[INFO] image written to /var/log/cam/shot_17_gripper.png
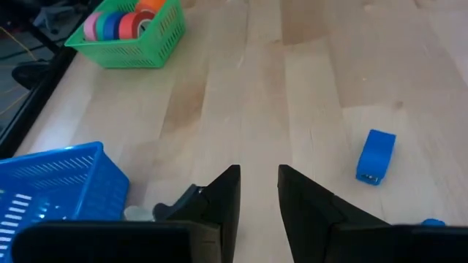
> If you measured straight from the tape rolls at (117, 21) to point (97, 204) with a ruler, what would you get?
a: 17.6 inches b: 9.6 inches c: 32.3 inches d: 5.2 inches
b
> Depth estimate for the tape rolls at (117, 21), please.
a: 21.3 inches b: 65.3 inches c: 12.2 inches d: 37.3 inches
c
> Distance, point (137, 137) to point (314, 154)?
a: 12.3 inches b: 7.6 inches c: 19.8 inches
b
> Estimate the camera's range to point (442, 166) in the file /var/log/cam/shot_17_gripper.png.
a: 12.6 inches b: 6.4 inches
b
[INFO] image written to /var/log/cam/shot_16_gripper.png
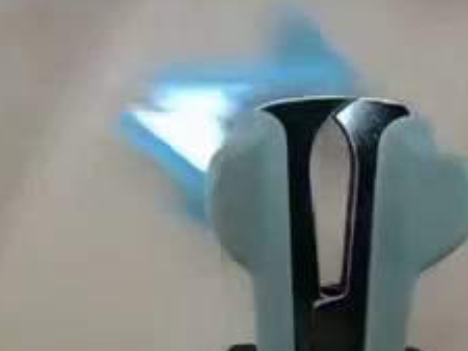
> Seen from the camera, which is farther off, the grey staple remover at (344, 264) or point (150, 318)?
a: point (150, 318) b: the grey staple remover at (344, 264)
a
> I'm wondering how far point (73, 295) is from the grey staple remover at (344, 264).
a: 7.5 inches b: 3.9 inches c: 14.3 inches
b
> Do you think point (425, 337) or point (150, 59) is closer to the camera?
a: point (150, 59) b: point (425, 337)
b
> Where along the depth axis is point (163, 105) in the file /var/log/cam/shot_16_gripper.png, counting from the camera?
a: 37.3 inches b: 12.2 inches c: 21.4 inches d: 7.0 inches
d
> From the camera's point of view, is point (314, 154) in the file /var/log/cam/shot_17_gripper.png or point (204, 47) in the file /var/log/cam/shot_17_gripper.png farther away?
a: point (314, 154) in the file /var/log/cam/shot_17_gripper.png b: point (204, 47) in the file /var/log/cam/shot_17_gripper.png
b
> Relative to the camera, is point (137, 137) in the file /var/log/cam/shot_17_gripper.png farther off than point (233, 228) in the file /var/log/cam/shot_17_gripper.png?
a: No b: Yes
b
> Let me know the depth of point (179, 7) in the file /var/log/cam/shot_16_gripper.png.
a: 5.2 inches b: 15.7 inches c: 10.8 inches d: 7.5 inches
d
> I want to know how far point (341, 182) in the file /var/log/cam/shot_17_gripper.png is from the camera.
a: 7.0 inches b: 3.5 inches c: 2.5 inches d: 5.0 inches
a
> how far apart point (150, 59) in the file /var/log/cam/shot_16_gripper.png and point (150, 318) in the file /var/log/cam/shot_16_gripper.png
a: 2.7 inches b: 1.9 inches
a
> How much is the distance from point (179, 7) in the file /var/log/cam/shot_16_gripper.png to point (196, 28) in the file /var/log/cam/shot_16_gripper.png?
0.3 inches
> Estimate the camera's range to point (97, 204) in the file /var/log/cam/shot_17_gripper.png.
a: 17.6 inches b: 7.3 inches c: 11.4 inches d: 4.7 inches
b
